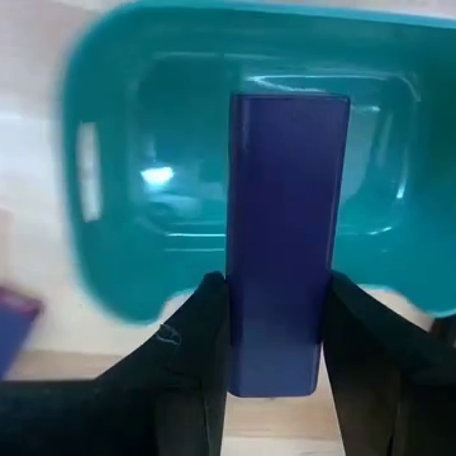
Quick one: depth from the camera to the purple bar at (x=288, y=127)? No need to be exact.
8 centimeters

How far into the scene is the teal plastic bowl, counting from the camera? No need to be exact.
17 centimeters

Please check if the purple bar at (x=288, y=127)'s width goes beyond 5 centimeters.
no

